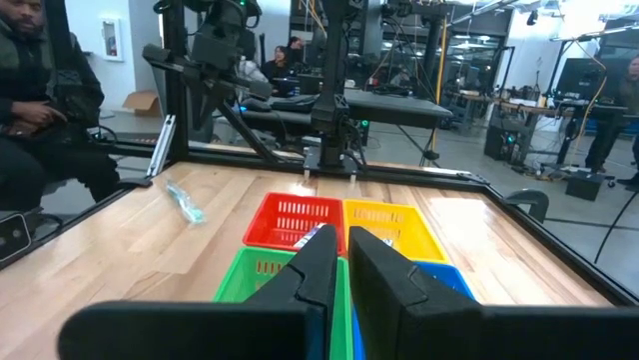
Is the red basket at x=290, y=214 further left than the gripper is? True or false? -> True
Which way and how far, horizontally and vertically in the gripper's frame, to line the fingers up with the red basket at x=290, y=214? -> Aligning the claw with the red basket at x=290, y=214 in the gripper frame takes 0.053m to the left and 0.160m down.
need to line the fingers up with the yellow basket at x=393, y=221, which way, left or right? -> Going by the photo, right.
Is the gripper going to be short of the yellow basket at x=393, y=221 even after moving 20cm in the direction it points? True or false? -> True
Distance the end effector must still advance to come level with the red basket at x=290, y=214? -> Approximately 0.345m.
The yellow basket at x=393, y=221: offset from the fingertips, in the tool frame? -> Move 0.104m to the right, 0.170m down and 0.341m forward.
